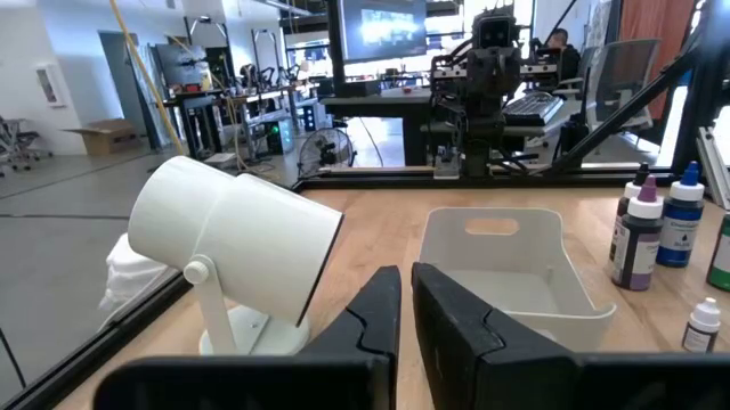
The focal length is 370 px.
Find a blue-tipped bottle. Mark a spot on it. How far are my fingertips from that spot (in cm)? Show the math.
Where the fingertips would meet: pixel (402, 273), depth ~ 11.0 cm
Blue-tipped bottle: pixel (682, 203), depth ~ 39.6 cm
Forward = object depth - fingertip depth = 39.6 - 11.0 = 28.6 cm
Right of the fingertips ~ 33.1 cm
Down from the fingertips ~ -2.5 cm
Distance = sqrt(forward**2 + right**2 + down**2) = sqrt(28.6**2 + 33.1**2 + (-2.5)**2) = 43.8 cm
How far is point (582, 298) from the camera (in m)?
0.307
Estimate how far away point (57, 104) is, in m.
5.096
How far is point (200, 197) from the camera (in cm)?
28.4
